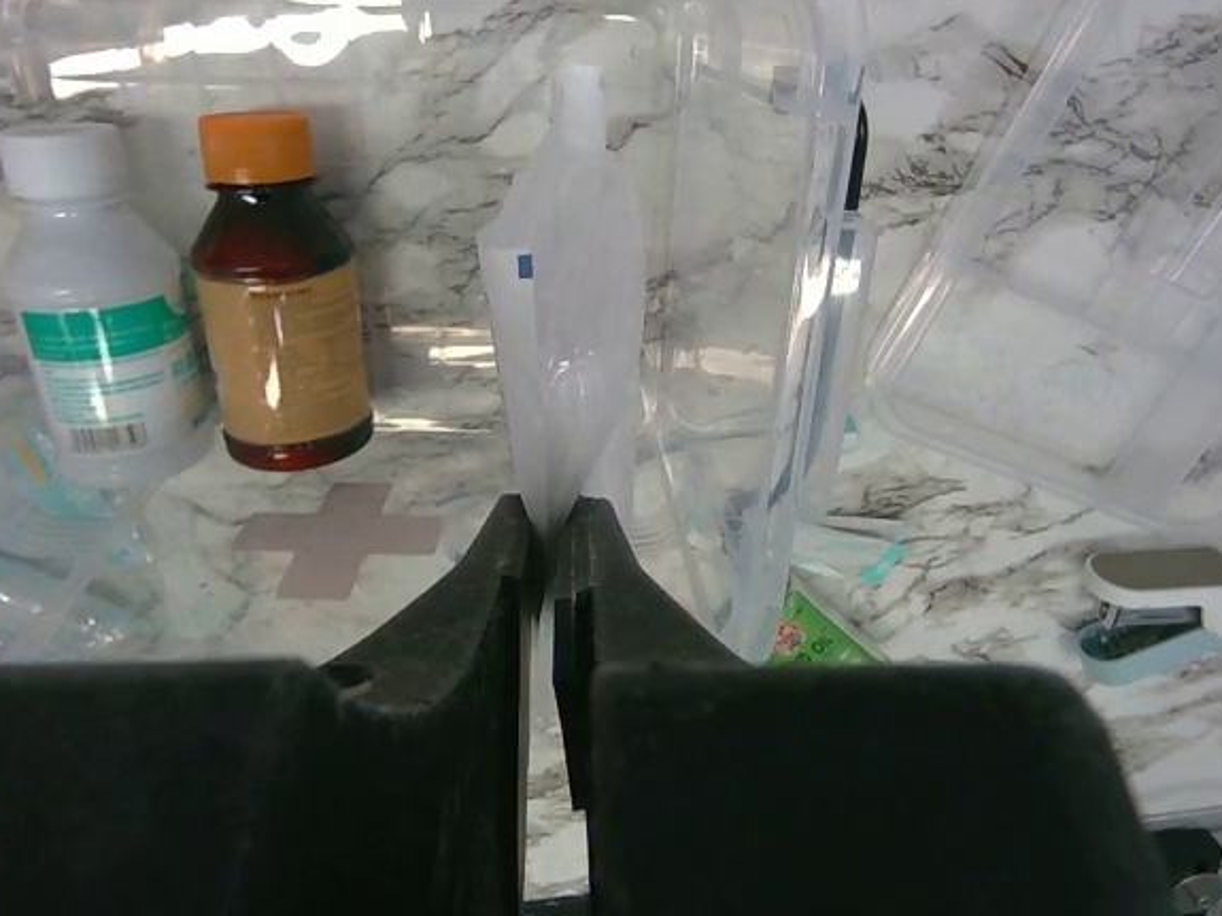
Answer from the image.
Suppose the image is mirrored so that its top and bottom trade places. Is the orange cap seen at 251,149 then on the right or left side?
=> left
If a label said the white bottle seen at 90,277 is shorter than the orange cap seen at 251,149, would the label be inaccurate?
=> yes
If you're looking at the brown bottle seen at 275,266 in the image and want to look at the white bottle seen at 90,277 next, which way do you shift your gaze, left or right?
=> left
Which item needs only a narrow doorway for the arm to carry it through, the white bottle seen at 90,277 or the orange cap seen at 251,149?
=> the orange cap
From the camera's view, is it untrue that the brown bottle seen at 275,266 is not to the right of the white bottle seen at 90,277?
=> yes
